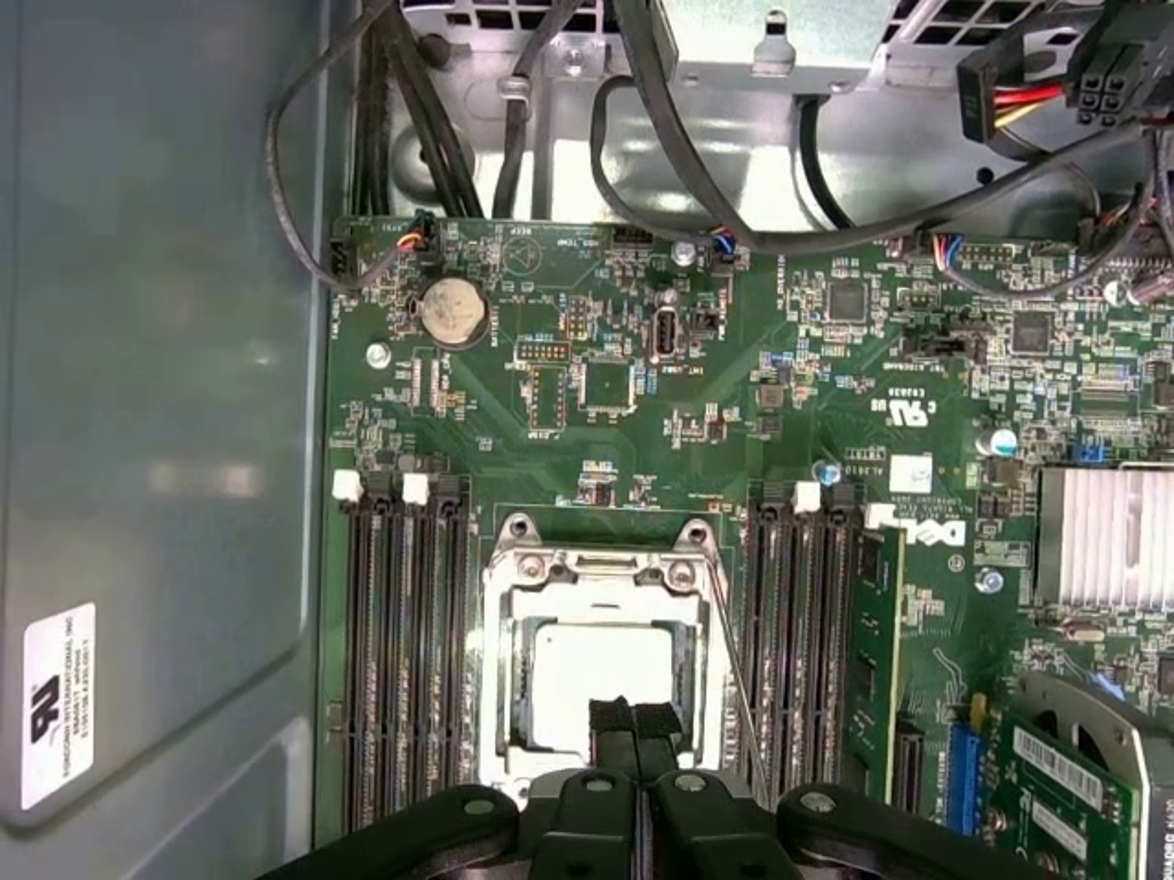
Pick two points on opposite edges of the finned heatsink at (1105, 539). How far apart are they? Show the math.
Physical size ~ 4.2 cm
Edges: (1105, 468), (1105, 607)
Size in pixels = 607 - 468 = 139 px
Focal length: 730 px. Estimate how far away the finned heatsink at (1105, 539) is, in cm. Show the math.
Depth = focal length * physical size / size in pixels = 730 * 4.2 / 139 = 22.1 cm
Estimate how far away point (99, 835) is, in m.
0.133
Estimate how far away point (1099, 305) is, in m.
0.225
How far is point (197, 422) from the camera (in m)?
0.161
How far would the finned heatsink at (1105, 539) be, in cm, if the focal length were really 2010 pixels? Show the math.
Depth = focal length * physical size / size in pixels = 2010 * 4.2 / 139 = 60.7 cm
